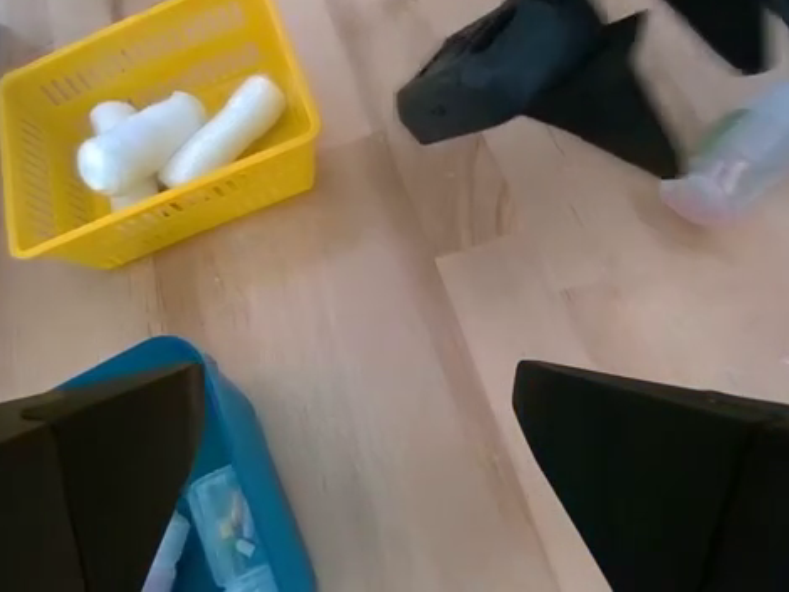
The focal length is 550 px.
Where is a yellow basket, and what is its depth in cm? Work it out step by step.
Location: (205, 39)
Opposite edges: (103, 31), (186, 238)
Span in the image = sqrt((186 - 103)^2 + (238 - 31)^2) = 223 px
Real span ≈ 11.4 cm
Depth = focal length * real span / span in the image = 550 * 11.4 / 223 = 28.1 cm
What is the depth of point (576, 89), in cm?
18.3
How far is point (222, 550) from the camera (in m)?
0.220
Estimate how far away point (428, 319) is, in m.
0.255
